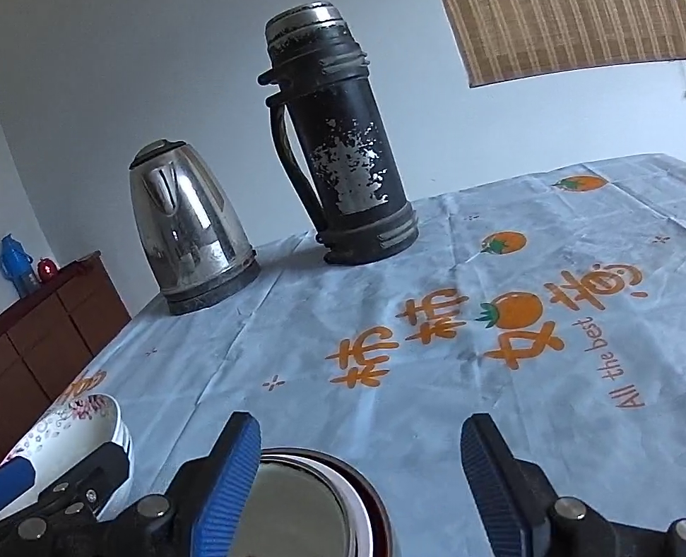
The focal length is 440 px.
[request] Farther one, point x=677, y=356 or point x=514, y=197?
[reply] point x=514, y=197
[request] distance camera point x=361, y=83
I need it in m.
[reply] about 0.482 m
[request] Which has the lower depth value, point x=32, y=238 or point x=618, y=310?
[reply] point x=618, y=310
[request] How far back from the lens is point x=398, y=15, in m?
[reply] about 1.486 m
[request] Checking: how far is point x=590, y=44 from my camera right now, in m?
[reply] about 1.383 m
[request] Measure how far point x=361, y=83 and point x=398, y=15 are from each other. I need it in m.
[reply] about 1.306 m
